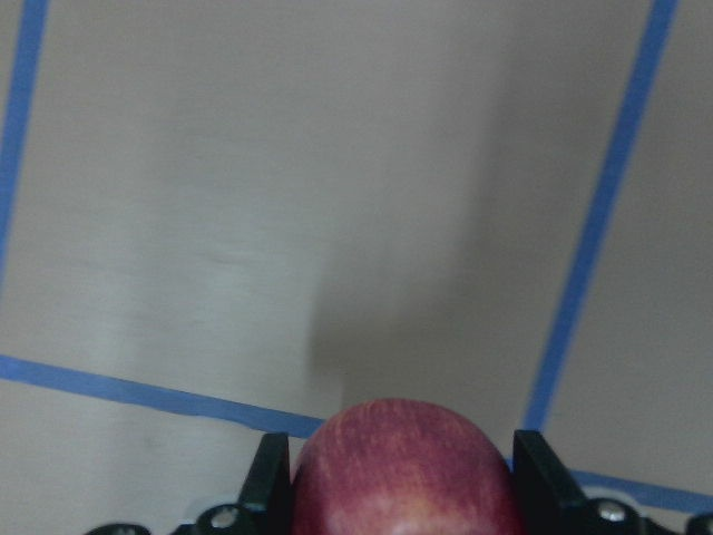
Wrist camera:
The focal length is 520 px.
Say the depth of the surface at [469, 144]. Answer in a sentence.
As far as I can tell, the surface at [469, 144] is 8.0in from the camera.
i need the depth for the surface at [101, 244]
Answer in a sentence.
The distance from the camera to the surface at [101, 244] is 8.3in.
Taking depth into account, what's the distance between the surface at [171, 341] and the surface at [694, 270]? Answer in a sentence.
The estimated distance from the surface at [694, 270] to the surface at [171, 341] is 8.5in.
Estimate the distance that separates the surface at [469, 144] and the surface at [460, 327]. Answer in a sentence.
In the real scene, the surface at [469, 144] and the surface at [460, 327] are separated by 2.9in, point to point.
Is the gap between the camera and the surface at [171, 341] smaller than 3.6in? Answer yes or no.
no
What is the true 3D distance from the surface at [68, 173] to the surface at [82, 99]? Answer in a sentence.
Measured in 3D, the distance from the surface at [68, 173] to the surface at [82, 99] is 1.2in.
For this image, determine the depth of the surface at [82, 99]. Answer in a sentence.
Measured from the camera, the surface at [82, 99] is 8.0in away.
